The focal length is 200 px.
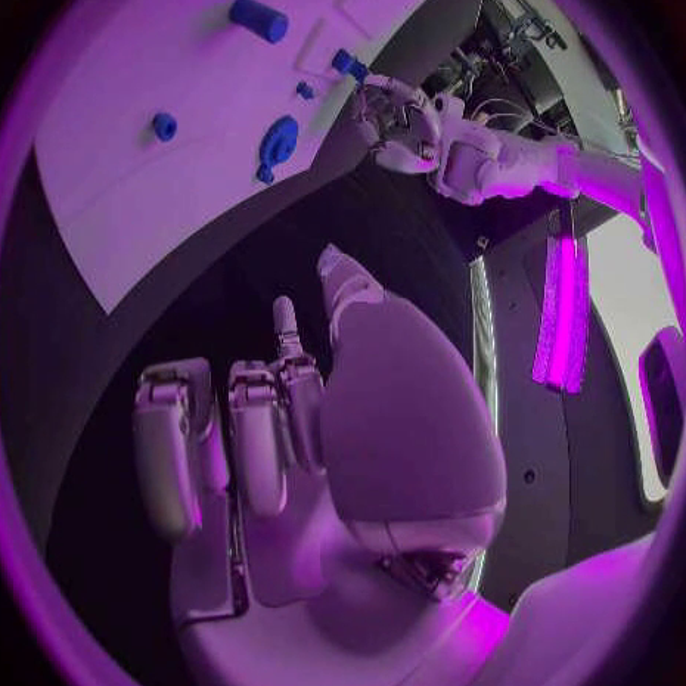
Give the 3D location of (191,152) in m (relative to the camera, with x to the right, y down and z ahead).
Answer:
(-0.126, -0.128, 0.107)

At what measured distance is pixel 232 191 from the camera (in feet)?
0.660

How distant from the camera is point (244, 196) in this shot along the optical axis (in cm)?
23.6

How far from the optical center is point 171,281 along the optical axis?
0.690 ft

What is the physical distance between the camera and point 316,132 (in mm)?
259

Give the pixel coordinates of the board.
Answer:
(136, 226)

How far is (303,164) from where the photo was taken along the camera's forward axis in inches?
12.40

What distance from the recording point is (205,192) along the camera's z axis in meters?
0.160

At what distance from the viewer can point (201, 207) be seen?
170 mm

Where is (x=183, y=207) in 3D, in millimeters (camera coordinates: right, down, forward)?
(-161, -110, 144)

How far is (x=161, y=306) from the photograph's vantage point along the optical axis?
0.215 metres

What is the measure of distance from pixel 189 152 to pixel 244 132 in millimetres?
64
